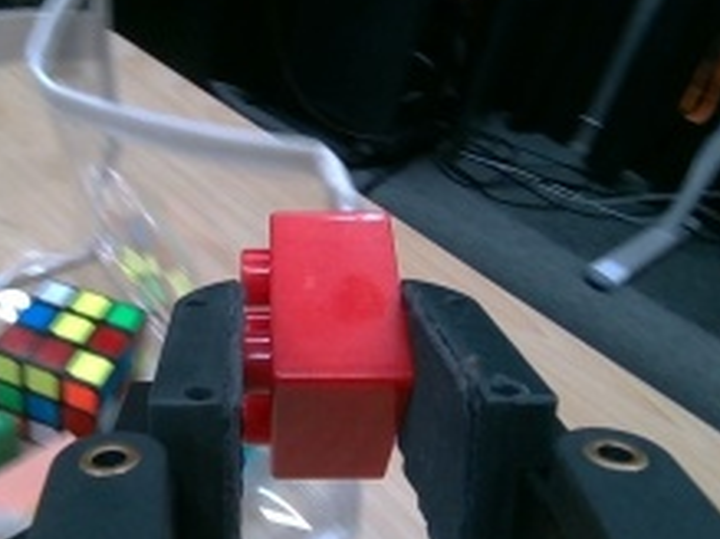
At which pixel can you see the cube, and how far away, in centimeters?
(64, 353), 30.3 centimeters

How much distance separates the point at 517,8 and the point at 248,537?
4.934ft

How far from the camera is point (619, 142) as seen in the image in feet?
6.990

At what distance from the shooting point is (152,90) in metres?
0.639

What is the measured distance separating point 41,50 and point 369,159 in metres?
1.731

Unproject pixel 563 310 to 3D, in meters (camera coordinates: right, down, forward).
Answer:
(0.445, 0.093, 1.664)

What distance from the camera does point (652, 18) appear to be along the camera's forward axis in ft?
6.610

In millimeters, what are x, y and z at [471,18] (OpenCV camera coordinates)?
(291, -674, 1995)

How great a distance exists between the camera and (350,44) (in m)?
1.736

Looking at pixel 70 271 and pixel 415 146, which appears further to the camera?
pixel 415 146

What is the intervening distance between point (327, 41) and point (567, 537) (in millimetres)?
1777

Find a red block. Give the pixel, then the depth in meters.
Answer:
(327, 343), 0.096 meters

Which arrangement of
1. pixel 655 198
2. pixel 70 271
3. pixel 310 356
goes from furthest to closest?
pixel 655 198 > pixel 70 271 > pixel 310 356

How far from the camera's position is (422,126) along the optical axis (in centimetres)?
196.8

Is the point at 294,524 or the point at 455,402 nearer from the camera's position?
the point at 455,402

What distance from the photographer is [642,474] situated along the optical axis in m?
0.069

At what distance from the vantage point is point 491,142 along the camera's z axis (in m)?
2.234

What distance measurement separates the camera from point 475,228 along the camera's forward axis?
1.850m

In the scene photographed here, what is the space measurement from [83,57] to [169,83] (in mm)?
336
